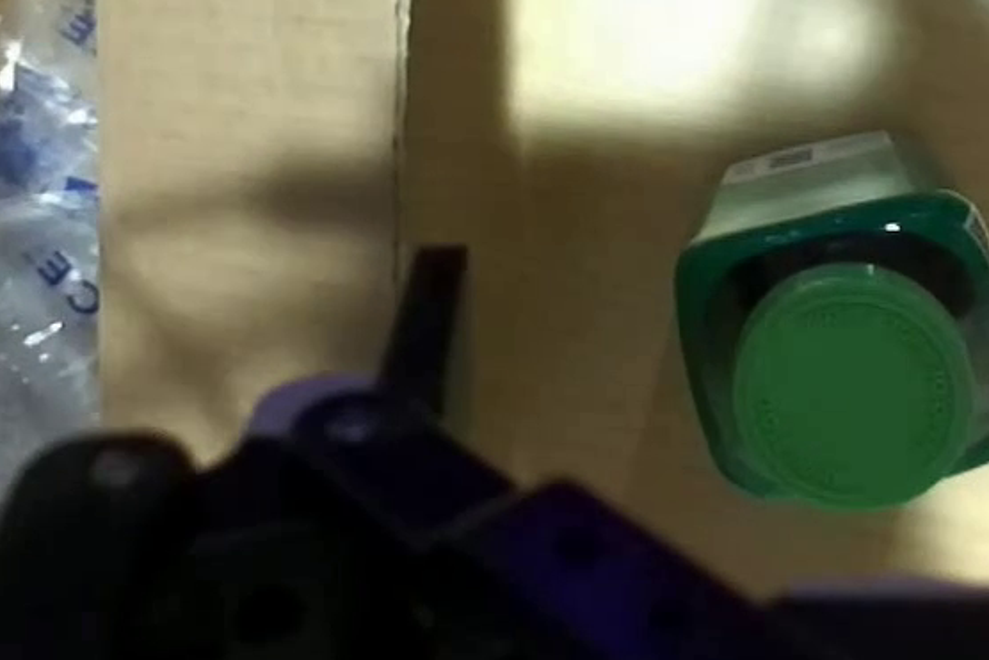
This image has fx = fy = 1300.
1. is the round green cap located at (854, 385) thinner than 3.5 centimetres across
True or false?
false
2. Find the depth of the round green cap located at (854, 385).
~30.9 centimetres
